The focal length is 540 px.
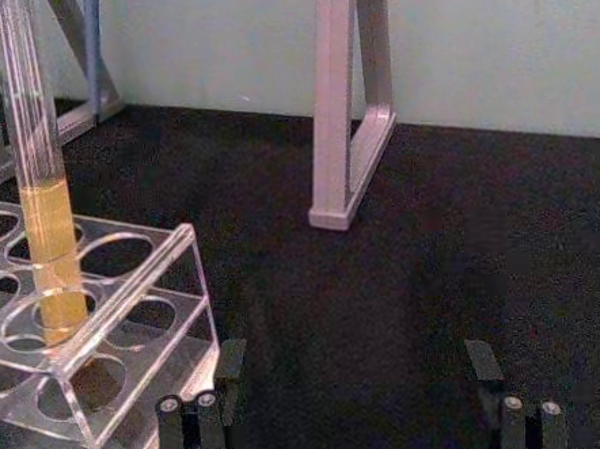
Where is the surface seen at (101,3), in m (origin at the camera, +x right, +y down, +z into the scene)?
(-0.190, -0.212, 0.507)

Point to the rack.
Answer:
(76,398)

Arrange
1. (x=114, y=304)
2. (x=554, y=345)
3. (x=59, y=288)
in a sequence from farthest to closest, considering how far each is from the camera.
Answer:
(x=554, y=345) > (x=59, y=288) > (x=114, y=304)

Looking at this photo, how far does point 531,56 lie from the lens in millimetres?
407

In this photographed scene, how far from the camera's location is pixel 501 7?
395mm

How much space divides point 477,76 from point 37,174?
342 mm

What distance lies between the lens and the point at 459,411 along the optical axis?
0.22 metres

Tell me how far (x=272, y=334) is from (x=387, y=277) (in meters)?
0.07

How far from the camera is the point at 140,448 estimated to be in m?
0.22

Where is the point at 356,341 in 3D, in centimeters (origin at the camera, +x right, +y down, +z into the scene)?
(2.8, 5.6, 26.1)

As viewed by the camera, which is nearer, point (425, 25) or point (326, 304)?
point (326, 304)

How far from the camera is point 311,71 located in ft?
1.57

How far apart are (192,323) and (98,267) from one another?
0.12m

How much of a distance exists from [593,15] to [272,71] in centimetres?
27.1

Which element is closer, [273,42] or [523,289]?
[523,289]

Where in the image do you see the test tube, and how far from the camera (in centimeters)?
(27, 133), 21.8 centimeters

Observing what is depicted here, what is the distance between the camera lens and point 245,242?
1.103 feet

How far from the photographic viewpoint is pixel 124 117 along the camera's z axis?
1.717 feet

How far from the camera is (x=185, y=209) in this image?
0.37 m
